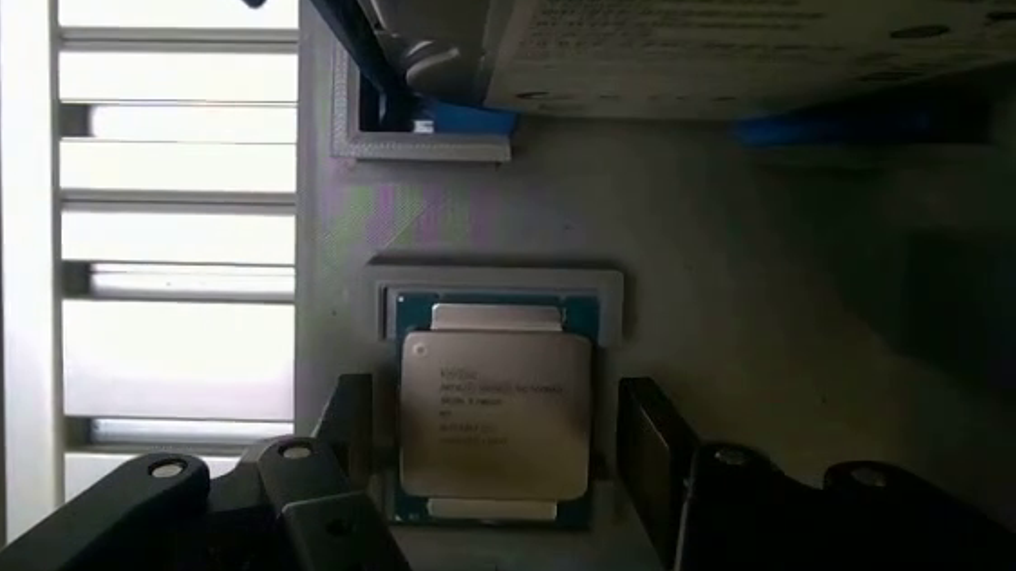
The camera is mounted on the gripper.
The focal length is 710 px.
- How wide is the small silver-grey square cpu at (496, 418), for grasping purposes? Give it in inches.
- 1.7 in
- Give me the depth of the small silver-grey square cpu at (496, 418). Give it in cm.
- 15.5 cm
